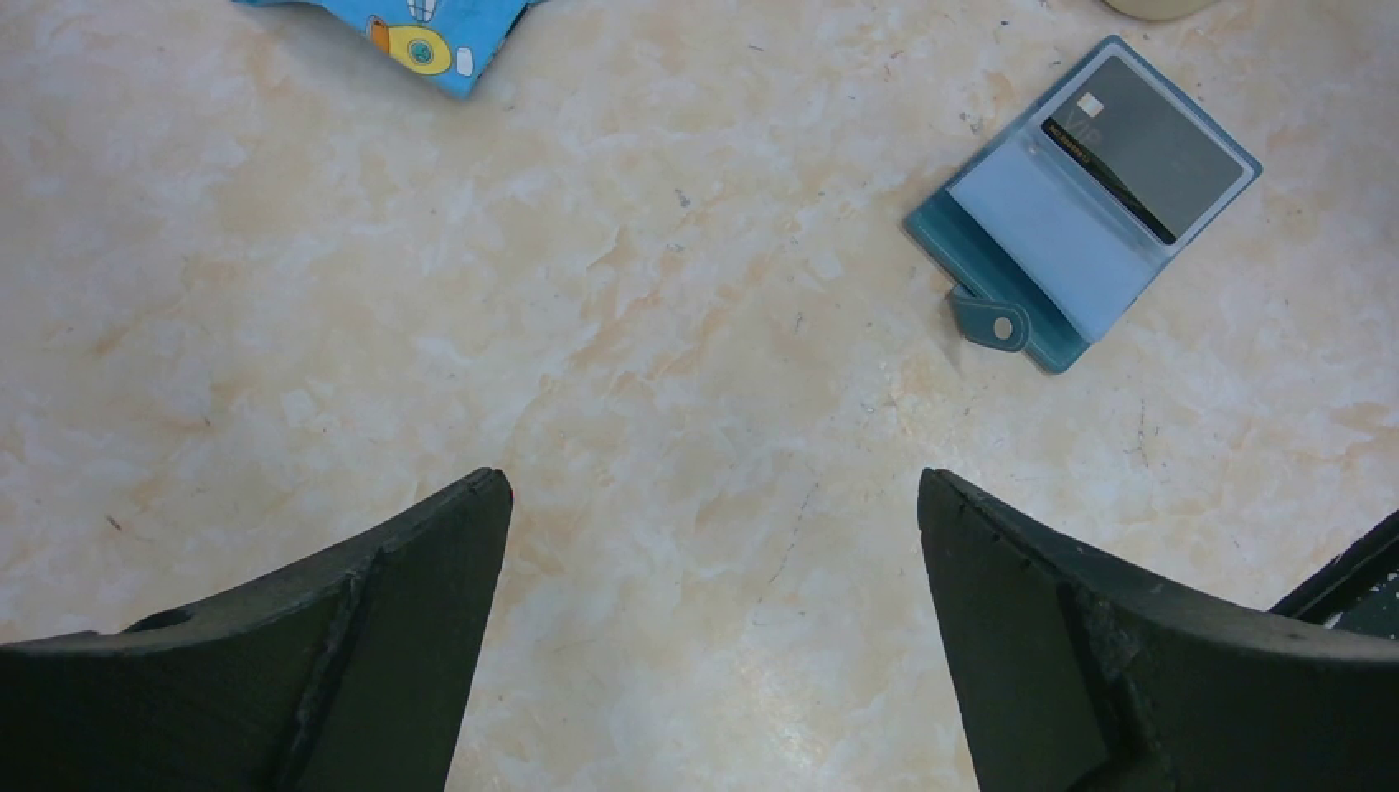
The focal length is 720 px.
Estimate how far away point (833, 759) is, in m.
0.304
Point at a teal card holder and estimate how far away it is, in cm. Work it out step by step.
Position in the image: (1091, 190)
Endpoints: (998, 136), (1146, 284)
Apparent size = sqrt((1146 - 998)^2 + (284 - 136)^2) = 209 px
True size ≈ 10.0 cm
Depth = focal length * true size / apparent size = 720 * 10.0 / 209 = 34.4 cm
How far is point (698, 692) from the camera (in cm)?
30.6
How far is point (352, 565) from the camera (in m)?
0.092
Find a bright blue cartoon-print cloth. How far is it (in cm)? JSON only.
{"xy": [439, 33], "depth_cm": 32.6}
